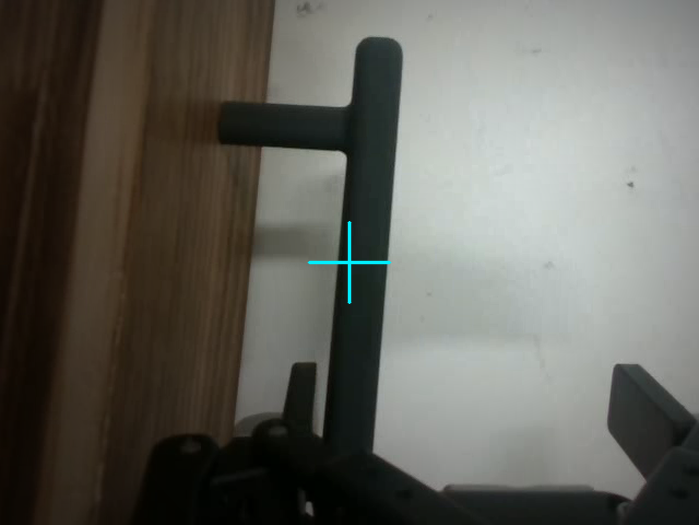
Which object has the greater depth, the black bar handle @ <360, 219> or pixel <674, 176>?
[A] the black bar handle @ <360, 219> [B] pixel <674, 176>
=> B
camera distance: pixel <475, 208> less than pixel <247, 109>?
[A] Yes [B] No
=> B
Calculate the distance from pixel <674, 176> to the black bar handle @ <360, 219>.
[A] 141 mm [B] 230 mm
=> A
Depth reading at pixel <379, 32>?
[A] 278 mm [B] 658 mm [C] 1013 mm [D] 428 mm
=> A
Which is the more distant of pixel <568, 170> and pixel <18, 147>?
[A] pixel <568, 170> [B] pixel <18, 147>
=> A
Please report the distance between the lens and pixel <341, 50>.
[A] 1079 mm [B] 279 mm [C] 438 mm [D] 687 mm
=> B
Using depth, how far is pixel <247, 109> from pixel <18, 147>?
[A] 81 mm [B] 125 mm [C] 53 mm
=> A
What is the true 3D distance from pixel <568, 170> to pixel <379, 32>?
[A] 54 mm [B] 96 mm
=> B
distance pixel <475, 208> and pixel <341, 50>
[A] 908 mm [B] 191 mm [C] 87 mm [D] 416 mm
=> C
